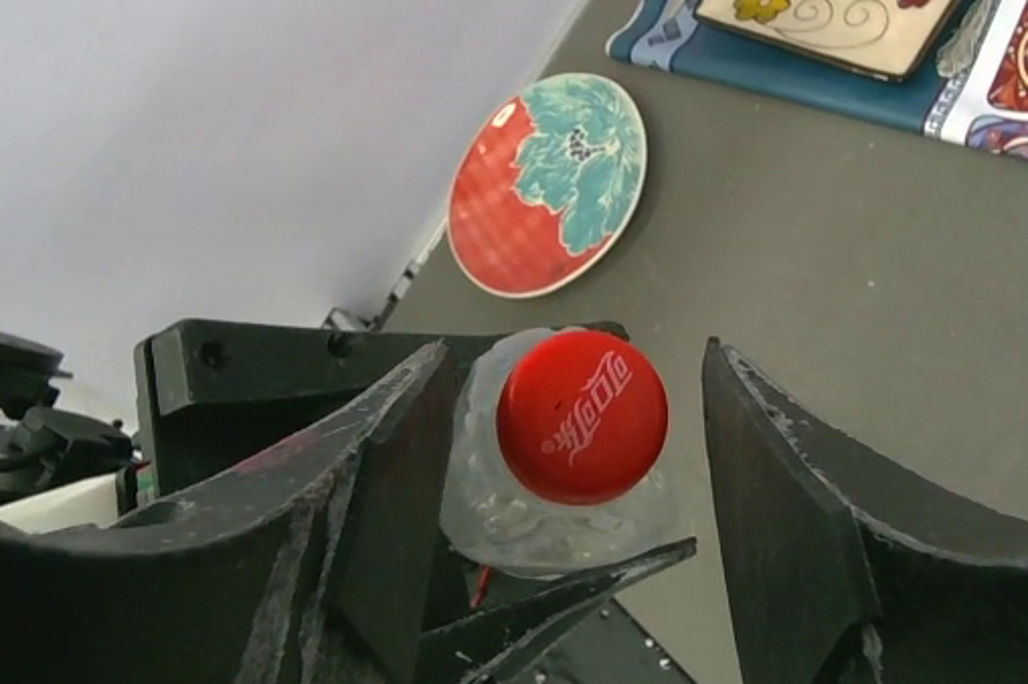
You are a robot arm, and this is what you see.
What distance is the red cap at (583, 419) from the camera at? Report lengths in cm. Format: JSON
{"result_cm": 13.5}
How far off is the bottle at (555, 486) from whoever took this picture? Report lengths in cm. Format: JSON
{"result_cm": 13.3}
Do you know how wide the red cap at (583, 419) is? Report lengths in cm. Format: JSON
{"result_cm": 3.0}
